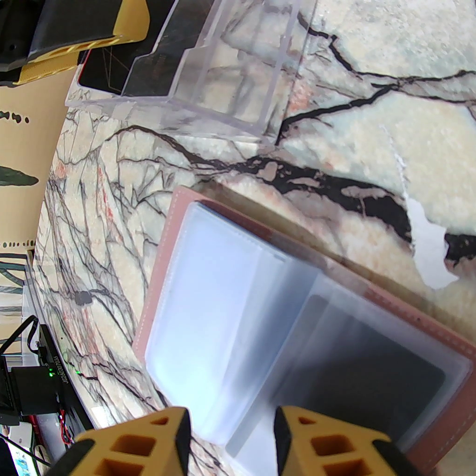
Q1. In gripper terms, how much left/right and up/down until the tool tip points at the dark rectangle @ (371,381)? A rough figure will do.
A1. Right by 4 cm, then up by 1 cm

Q2. Tell me how far the end effector's fingertips are from the card holder @ (432,325). A rough figure will do.
A2. Approximately 6 cm

